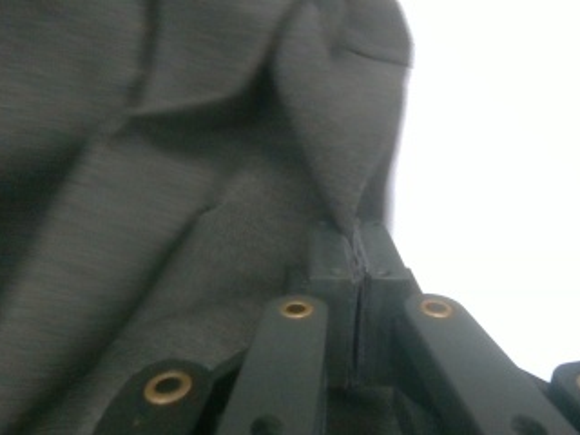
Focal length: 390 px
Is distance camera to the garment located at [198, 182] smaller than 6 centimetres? No
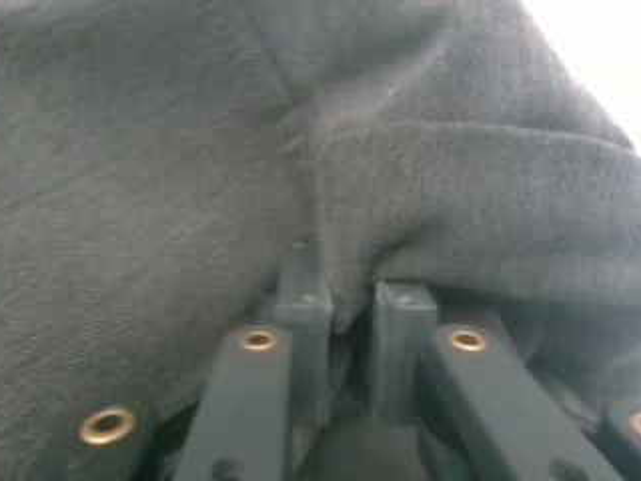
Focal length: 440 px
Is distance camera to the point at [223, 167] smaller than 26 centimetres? Yes
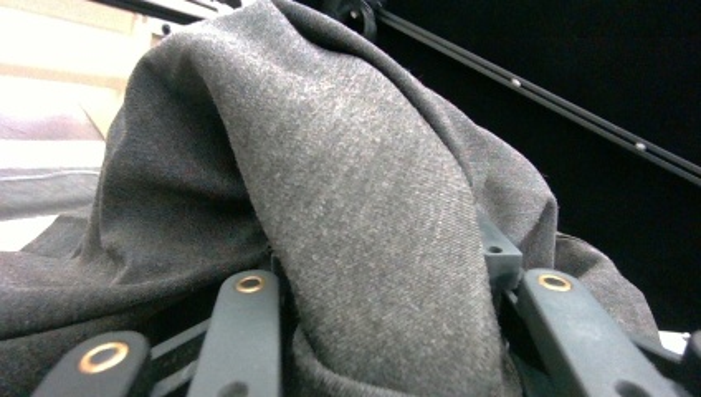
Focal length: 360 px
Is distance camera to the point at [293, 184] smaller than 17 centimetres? Yes
